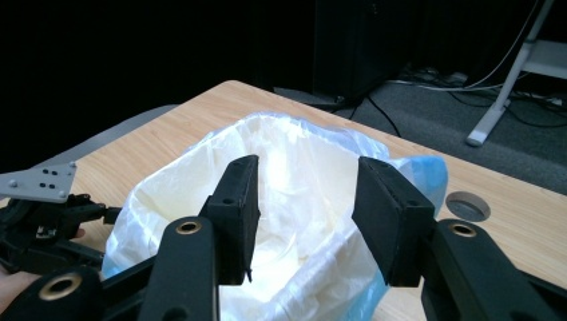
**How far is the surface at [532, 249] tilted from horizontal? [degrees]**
0°

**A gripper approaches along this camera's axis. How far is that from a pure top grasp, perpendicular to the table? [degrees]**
49°

